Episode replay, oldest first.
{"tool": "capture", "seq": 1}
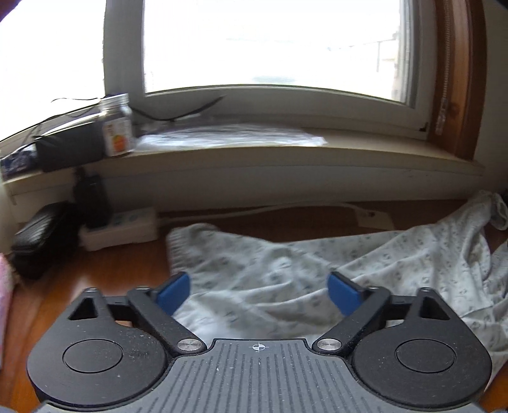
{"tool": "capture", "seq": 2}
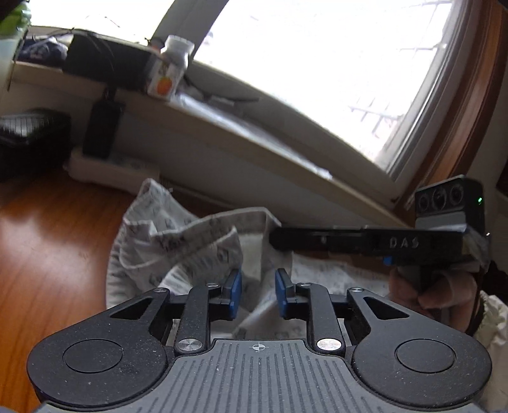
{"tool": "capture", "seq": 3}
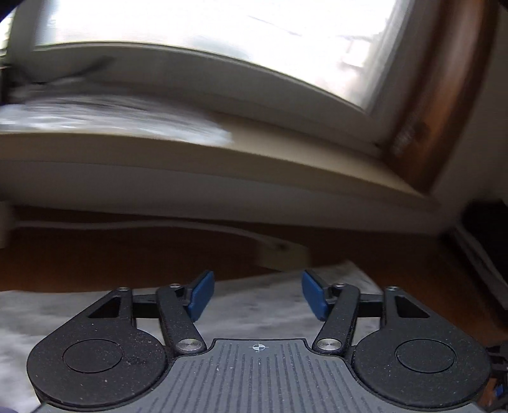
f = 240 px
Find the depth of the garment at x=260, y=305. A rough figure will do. 8 inches.
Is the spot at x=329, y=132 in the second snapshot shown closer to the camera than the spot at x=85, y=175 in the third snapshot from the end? Nope.
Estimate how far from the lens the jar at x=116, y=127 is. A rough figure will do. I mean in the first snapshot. 10 inches.
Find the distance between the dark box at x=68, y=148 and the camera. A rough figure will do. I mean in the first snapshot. 9 inches.
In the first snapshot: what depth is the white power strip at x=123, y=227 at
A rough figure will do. 11 inches.
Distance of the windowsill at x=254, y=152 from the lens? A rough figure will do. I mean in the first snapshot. 11 inches.
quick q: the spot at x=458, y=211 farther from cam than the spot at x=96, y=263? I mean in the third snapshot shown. Yep.
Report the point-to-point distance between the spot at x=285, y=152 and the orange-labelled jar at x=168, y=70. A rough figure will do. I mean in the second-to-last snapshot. 8 inches.
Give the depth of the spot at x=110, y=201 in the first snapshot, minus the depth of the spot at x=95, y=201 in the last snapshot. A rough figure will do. 3 inches.
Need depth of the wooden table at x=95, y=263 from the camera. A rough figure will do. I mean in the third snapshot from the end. 10 inches.
